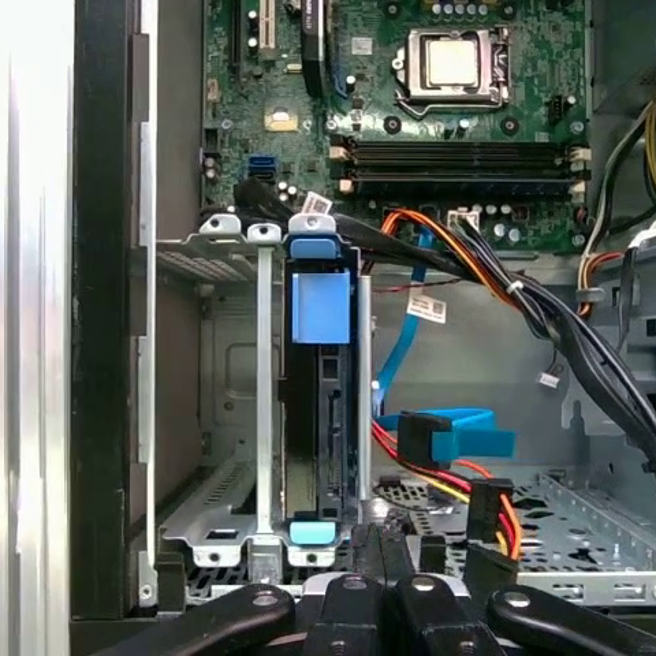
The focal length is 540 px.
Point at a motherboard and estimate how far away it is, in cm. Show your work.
Pixel: (371, 108)
Edges: (204, 126), (588, 126)
Size in the image = 588 - 204 = 384 px
Real size ≈ 24.3 cm
Depth = focal length · real size / size in the image = 540 · 24.3 / 384 = 34.2 cm
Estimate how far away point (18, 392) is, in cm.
35.9
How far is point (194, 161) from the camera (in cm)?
32.9
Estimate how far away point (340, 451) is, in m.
0.21
